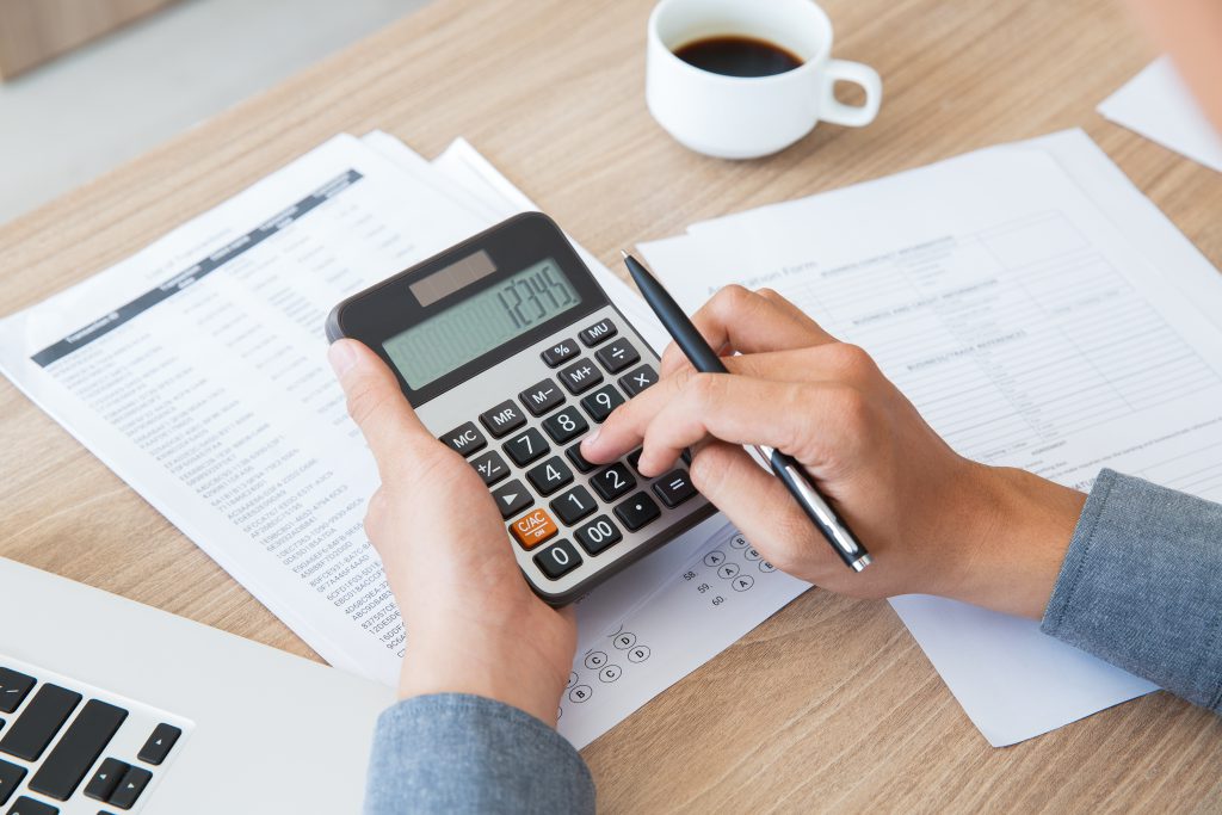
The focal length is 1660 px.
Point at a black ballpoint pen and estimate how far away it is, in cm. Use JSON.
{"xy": [769, 455], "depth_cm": 57.8}
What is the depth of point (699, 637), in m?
0.606
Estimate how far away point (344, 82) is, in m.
0.772
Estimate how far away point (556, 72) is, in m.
0.784
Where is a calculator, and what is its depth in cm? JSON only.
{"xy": [528, 396], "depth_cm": 63.1}
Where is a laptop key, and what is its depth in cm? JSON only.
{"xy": [78, 749], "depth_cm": 54.4}
